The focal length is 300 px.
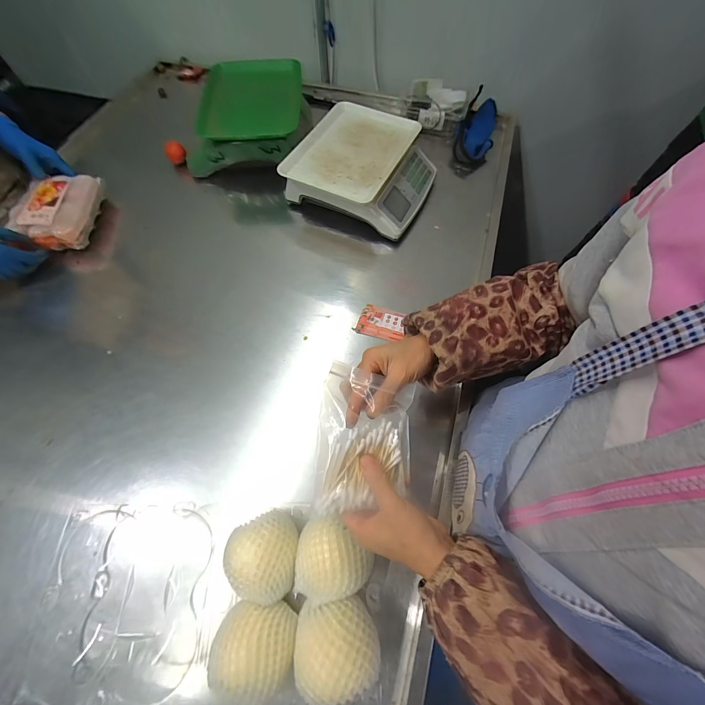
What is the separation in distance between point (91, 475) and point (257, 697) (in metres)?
0.371

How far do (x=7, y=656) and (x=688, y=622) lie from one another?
2.220 feet

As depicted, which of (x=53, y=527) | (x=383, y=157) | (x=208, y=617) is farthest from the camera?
(x=383, y=157)

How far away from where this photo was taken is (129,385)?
0.516 meters

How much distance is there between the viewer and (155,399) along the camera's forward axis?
0.506m

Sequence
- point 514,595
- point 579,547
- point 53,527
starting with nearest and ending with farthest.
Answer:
point 579,547, point 514,595, point 53,527

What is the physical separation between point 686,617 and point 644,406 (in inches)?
3.90

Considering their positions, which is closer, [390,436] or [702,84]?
[390,436]

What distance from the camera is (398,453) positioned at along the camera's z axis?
1.010ft

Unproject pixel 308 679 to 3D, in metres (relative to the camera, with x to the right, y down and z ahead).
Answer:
(-0.043, 0.322, 0.300)

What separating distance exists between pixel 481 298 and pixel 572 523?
0.770 ft

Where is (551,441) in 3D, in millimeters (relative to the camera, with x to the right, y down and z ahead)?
(145, 65, 222)

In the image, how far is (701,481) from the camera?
137mm

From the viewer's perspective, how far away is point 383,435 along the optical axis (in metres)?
0.313

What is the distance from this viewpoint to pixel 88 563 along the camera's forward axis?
0.405 meters

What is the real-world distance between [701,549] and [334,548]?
305 mm

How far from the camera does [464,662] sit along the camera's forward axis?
0.225 metres

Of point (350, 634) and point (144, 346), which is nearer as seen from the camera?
point (350, 634)

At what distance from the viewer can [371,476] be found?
292mm

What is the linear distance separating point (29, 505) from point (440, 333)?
0.624 m

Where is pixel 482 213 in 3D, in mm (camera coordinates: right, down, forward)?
(293, -312, 686)

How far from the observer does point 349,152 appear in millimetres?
660
